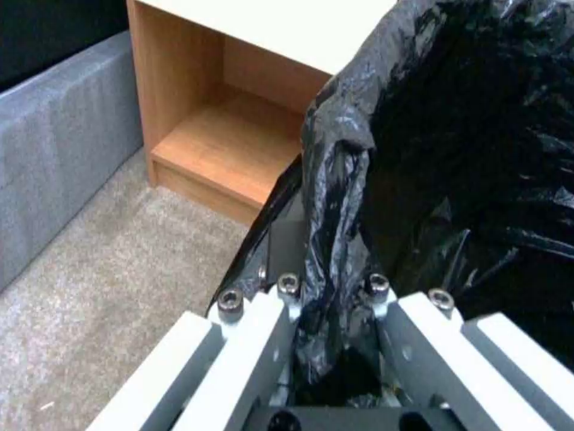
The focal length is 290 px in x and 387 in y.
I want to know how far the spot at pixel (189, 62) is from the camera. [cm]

60.3 centimetres

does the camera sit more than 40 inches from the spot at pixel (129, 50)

no

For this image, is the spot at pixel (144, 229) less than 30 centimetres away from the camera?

no

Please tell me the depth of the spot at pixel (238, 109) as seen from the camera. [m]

0.714 metres

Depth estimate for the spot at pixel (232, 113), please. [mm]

697 millimetres

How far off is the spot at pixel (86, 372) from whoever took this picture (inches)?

15.3 inches

